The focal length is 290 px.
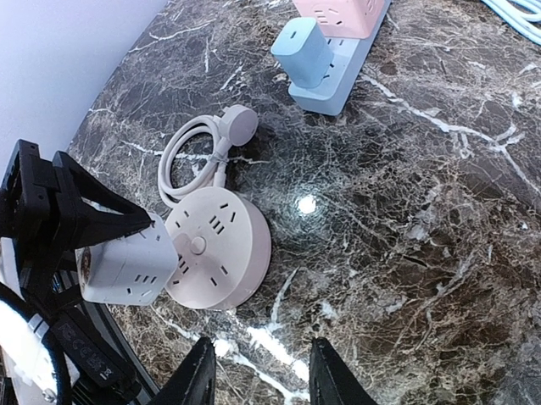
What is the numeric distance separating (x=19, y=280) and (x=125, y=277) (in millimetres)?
72

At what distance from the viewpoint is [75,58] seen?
50.4 centimetres

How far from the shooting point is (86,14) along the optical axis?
1.556 feet

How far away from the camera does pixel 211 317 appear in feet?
0.757

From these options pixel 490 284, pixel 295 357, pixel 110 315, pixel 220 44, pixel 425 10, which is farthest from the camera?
pixel 220 44

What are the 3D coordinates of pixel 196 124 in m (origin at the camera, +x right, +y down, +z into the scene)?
(-0.084, -0.088, 0.314)

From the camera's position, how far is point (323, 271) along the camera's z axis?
0.658ft

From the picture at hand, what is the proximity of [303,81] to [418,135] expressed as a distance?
99 mm

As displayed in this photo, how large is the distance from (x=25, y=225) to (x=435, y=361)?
236 mm

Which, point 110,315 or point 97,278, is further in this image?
point 110,315

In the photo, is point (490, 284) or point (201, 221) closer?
point (490, 284)

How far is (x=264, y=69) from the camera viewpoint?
11.74 inches

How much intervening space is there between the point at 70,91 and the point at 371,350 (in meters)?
0.731

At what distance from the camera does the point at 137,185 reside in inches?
13.48

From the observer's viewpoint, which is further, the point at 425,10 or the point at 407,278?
the point at 425,10

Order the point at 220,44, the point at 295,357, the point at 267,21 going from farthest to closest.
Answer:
the point at 220,44
the point at 267,21
the point at 295,357

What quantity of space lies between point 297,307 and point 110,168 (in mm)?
353

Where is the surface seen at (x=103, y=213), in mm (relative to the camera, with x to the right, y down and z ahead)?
(-93, 6, 143)

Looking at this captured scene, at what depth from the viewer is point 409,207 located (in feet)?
0.607

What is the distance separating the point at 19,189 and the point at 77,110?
59.1cm

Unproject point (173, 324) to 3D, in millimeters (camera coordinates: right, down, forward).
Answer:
(-91, 115, 248)

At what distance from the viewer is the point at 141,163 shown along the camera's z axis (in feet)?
1.161

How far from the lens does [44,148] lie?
537 mm
